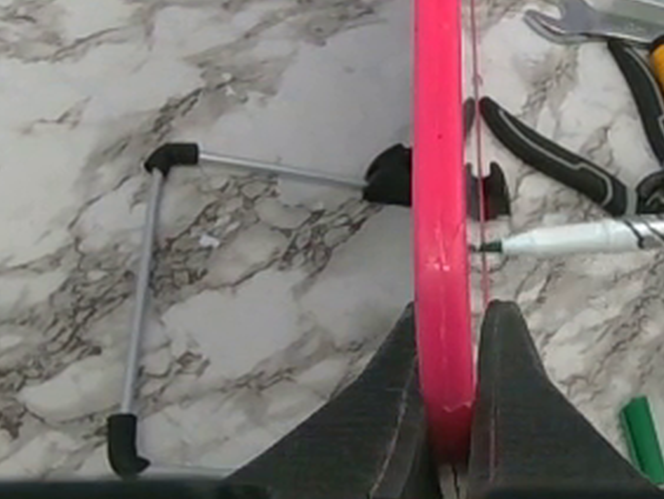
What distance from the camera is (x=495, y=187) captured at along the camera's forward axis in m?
0.463

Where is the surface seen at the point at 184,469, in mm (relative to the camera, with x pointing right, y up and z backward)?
(-55, -84, -374)

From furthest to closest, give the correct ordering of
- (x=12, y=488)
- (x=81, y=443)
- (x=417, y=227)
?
(x=81, y=443), (x=417, y=227), (x=12, y=488)

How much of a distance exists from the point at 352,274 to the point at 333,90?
0.354ft

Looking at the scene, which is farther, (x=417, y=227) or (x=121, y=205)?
(x=121, y=205)

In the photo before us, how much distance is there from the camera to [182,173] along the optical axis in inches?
17.42

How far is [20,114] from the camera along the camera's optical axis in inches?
17.27

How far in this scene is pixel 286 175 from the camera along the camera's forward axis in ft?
1.489

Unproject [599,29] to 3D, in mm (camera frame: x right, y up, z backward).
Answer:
(166, 138, -555)

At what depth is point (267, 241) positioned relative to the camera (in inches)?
17.10

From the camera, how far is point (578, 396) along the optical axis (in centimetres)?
42.9

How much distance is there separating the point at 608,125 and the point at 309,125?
0.587 feet

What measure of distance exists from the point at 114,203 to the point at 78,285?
4.2cm

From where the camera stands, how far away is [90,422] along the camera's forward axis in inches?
14.91

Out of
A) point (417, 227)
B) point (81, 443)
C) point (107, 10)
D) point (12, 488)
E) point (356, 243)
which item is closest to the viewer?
point (12, 488)

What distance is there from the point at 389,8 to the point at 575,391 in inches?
9.55

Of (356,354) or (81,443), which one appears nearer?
(81,443)

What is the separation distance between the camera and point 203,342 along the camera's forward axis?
15.91 inches

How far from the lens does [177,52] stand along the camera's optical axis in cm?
47.6

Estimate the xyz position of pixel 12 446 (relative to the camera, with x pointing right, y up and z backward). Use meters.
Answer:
(-0.115, -0.072, -0.369)

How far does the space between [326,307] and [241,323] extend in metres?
0.038

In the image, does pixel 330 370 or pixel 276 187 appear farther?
pixel 276 187

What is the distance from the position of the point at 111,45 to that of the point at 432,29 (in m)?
0.381
